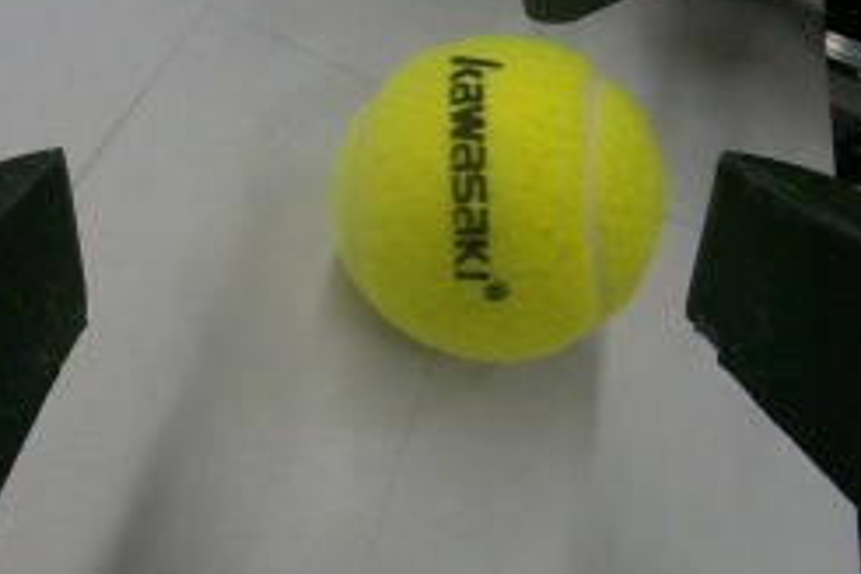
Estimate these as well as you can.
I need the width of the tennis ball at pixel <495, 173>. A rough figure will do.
6 cm
